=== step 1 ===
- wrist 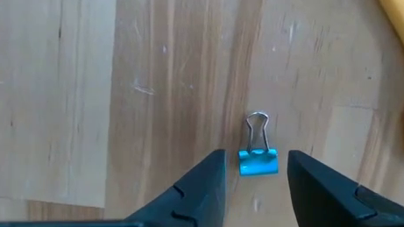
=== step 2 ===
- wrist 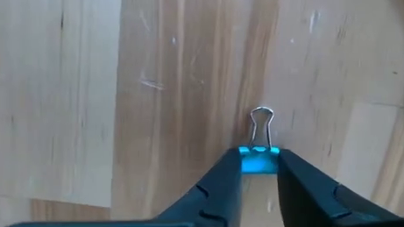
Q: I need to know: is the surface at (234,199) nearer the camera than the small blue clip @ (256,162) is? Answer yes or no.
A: yes
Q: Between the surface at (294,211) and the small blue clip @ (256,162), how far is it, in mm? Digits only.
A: 27
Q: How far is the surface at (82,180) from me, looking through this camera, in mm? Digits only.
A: 115
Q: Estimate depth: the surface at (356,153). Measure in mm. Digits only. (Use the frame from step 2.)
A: 103
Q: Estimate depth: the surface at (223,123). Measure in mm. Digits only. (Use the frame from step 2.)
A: 105
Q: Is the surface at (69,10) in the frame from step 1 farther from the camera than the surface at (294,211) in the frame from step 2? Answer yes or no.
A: yes
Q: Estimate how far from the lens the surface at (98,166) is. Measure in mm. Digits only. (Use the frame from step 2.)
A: 113
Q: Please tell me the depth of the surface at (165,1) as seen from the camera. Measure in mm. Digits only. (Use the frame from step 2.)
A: 96
